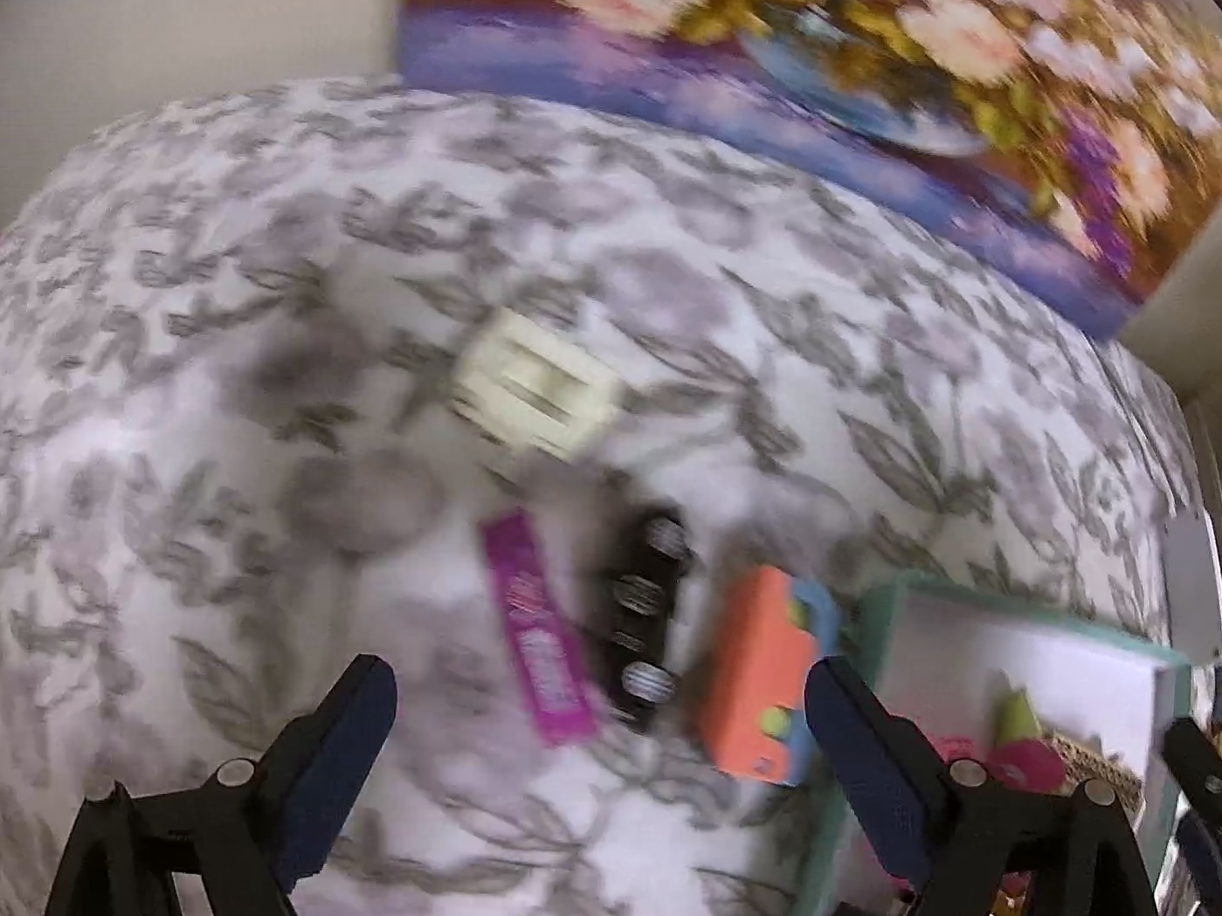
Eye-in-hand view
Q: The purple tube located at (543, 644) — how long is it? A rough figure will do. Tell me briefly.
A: About 0.08 m, I think.
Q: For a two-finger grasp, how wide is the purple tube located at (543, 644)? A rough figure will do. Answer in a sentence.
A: I'd estimate 0.02 m.
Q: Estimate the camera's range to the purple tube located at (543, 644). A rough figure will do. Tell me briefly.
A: Close to 0.17 m.
